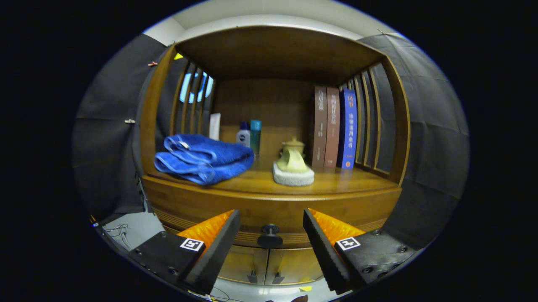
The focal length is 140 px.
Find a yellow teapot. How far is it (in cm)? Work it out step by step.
Location: (293, 144)
Edges: (283, 142), (304, 147)
Size in the image = √((304 − 283)² + (147 − 142)²) = 22 px
Physical size ≈ 7.2 cm
Depth = focal length × physical size / size in the image = 140 × 7.2 / 22 = 45.8 cm
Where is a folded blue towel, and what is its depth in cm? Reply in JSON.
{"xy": [204, 157], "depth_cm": 22.7}
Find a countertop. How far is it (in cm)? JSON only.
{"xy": [328, 182], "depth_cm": 24.3}
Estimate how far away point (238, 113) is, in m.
0.52
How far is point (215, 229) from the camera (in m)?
0.10
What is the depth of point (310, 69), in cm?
38.0
